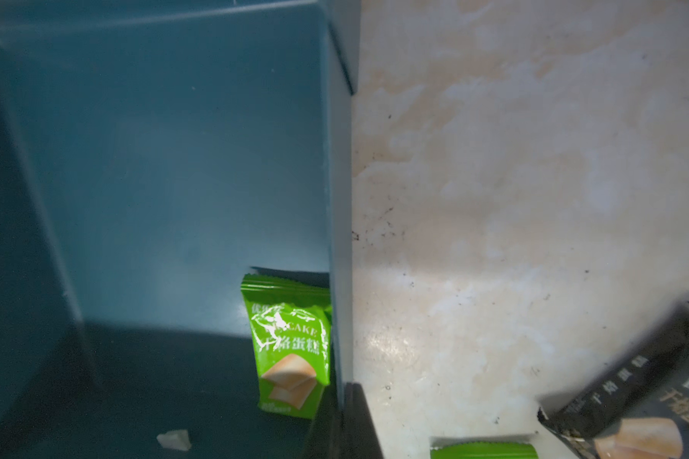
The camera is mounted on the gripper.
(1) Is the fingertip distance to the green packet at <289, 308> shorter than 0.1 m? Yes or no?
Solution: Yes.
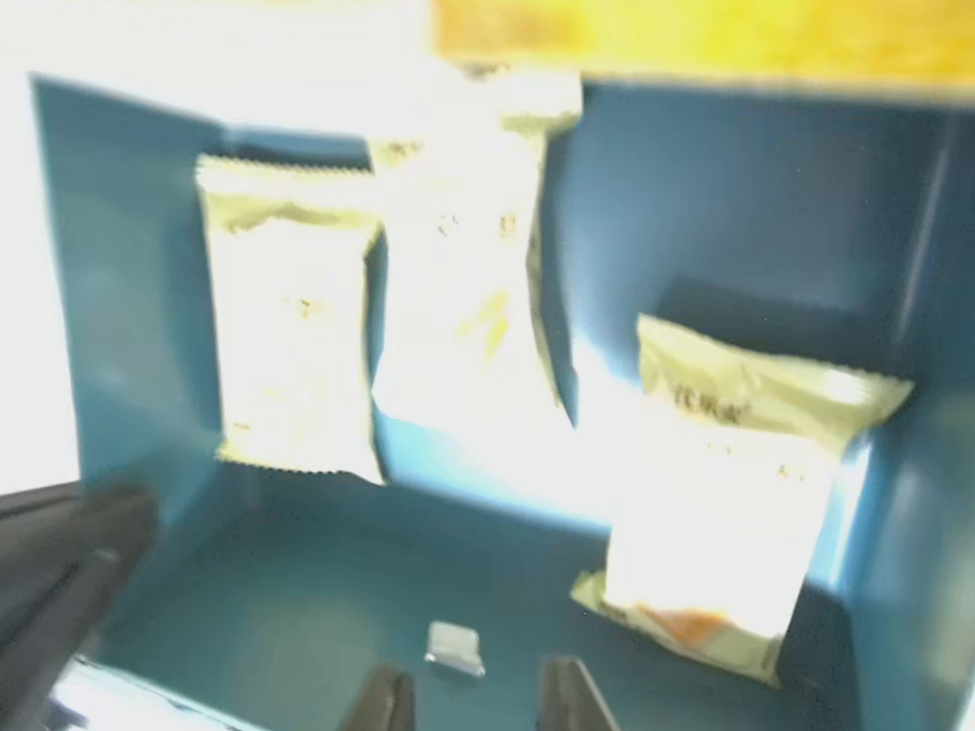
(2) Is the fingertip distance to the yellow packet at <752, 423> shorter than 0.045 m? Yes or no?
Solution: No.
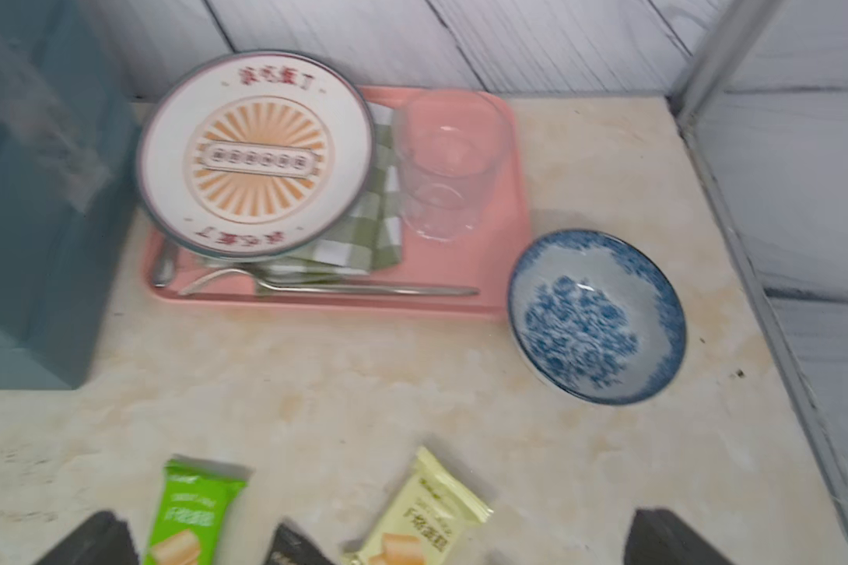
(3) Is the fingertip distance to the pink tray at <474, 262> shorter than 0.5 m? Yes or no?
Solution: Yes.
